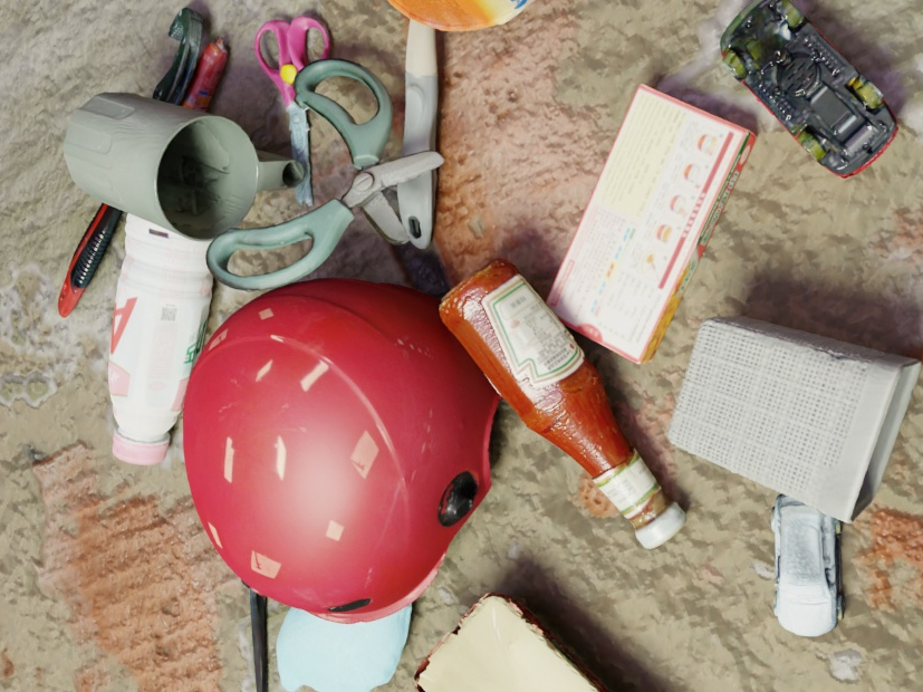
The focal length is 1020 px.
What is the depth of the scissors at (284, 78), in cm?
74.1
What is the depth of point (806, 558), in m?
0.60
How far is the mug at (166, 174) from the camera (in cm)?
71.4
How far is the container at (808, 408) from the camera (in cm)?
58.9
